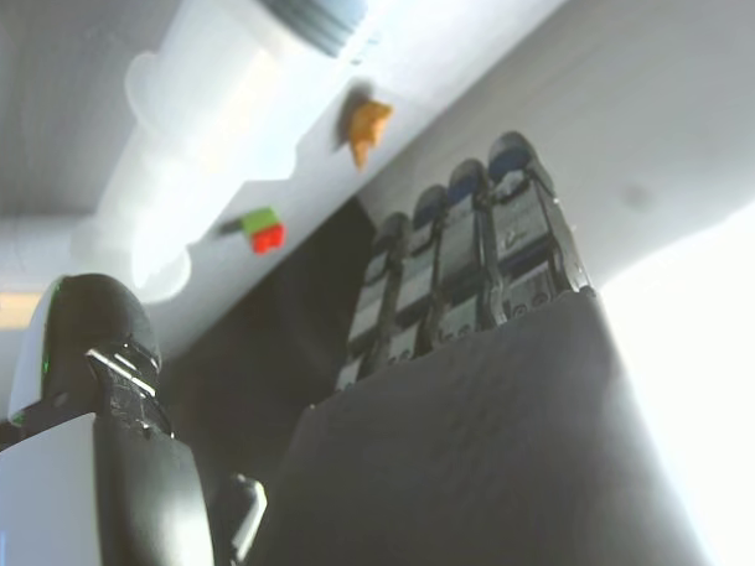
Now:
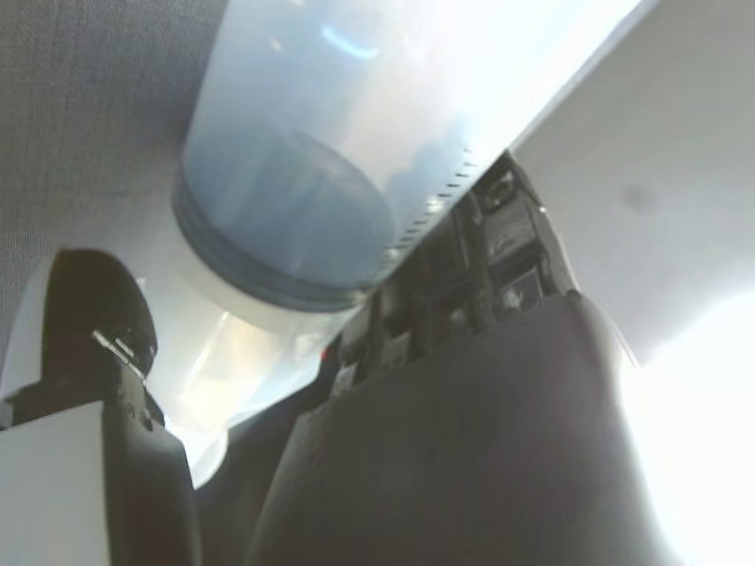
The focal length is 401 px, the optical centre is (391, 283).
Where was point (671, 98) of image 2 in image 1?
[608, 69]
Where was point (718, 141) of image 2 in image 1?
[641, 112]
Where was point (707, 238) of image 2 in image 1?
[623, 199]
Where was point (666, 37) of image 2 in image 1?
[610, 13]
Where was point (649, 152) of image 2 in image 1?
[585, 116]
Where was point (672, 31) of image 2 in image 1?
[615, 9]
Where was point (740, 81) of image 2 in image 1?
[663, 60]
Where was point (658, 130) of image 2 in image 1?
[595, 97]
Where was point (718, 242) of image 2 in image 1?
[631, 203]
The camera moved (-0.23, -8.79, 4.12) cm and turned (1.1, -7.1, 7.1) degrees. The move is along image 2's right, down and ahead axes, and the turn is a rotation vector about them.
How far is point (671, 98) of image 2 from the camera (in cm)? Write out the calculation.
In image 1: (608, 69)
Lens distortion: small
With the camera's turn undone = (608, 69) rotated by (-1.1, 7.1, -7.1) degrees = (644, 33)
Parallax in y = 33 - 98 = -65 px
Pixels from centre = 33 - 283 = -250 px
Depth = (focal length * move down - pixels from centre * move ahead) / parallax = (401 * (-8.79) - (-250) * 4.12) / (-65) = (-3524.79 - (-1030)) / (-65) = -2494.79 / (-65) = 38.4 cm
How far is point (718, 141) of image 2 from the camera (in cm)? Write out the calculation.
In image 1: (641, 112)
Lens distortion: small
With the camera's turn undone = (641, 112) rotated by (-1.1, 7.1, -7.1) degrees = (688, 71)
Parallax in y = 71 - 141 = -70 px
Pixels from centre = 71 - 283 = -212 px
Depth = (focal length * move down - pixels from centre * move ahead) / parallax = (401 * (-8.79) - (-212) * 4.12) / (-70) = (-3524.79 - (-873.44)) / (-70) = -2651.35 / (-70) = 37.9 cm
